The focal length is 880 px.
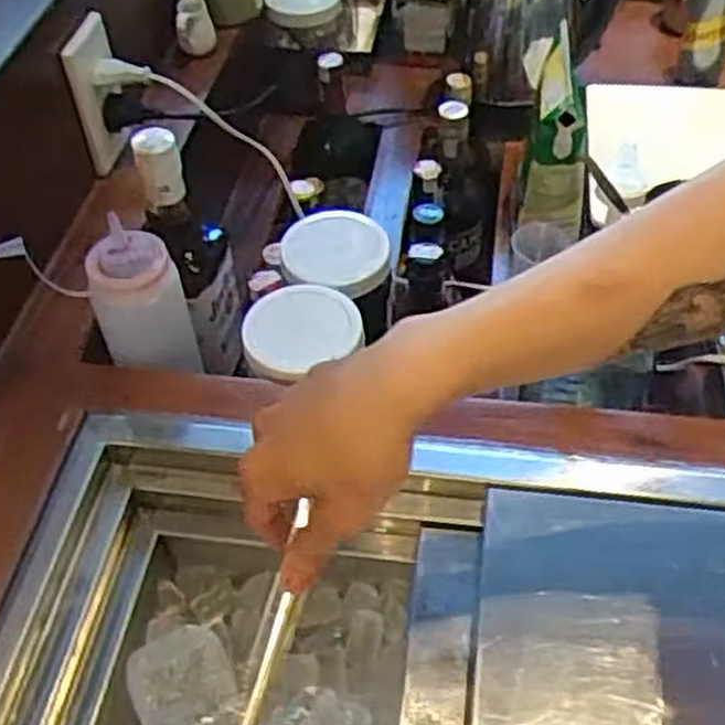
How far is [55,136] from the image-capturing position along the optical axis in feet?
2.471

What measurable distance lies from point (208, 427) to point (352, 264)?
0.606 feet

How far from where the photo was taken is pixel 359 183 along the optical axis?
1.047 m

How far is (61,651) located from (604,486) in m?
0.347

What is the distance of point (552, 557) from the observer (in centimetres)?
53.0

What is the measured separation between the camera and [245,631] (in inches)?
24.44

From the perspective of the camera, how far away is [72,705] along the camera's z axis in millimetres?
517

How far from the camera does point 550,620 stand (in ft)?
1.658

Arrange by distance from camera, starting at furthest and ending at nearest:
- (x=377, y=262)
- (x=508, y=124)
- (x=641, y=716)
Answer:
(x=508, y=124), (x=377, y=262), (x=641, y=716)

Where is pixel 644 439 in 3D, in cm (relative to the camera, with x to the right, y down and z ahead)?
(18.8, 5.1, 58.3)

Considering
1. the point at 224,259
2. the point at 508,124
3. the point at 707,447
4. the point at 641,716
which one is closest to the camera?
the point at 641,716

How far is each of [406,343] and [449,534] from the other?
211 millimetres

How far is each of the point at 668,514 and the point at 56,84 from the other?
1.877 feet

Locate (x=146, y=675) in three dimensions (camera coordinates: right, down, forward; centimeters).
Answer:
(-13.8, 20.0, 56.5)

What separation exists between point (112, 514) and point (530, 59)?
757 mm

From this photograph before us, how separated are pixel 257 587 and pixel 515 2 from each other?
0.730 m

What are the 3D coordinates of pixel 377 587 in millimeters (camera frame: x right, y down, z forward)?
(11, 155, 606)

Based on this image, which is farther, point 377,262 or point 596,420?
point 377,262

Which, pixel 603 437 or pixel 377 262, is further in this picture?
pixel 377 262

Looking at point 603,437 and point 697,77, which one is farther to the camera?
point 697,77

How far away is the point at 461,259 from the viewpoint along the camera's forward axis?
39.59 inches

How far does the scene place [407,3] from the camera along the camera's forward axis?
3.436 feet

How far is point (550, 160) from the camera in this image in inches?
32.18
